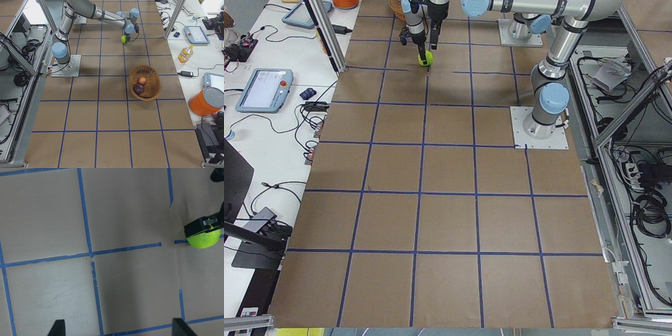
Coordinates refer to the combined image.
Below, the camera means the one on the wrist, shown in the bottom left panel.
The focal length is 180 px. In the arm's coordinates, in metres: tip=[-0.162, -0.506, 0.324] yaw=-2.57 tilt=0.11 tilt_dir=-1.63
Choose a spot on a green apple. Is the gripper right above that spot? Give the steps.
Green apple: at (204, 238)
Spot straight below the gripper: (101, 277)
Error right in the image ~ 0.249 m
Error up in the image ~ 0.099 m
Image right, in the arm's axes = (cos(yaw), sin(yaw)) = (cos(-2.57), sin(-2.57)) = (-0.841, -0.541)
Image up, in the arm's axes = (-sin(yaw), cos(yaw)) = (0.541, -0.841)
Move = error right * image right + error up * image up = 0.249 * (-0.841, -0.541) + 0.099 * (0.541, -0.841) = (-0.156, -0.218) m
New position = tip + move = (-0.162, -0.506) + (-0.156, -0.218) = (-0.318, -0.724) m
Distance to move = sqrt((-0.156)**2 + (-0.218)**2) = 0.268 m
Lined up (within 0.02 m)? 0.268 >= 0.02, so no
